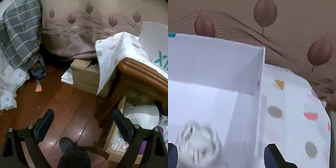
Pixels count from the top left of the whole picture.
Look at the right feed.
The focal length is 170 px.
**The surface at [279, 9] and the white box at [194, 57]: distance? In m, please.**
~0.205 m

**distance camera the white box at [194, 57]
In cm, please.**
~31.3 cm

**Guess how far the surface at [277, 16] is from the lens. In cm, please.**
~36.2 cm

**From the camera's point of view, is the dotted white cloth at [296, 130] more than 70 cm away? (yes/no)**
no

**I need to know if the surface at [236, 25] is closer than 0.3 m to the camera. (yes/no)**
no

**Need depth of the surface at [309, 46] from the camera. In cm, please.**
~38.9 cm

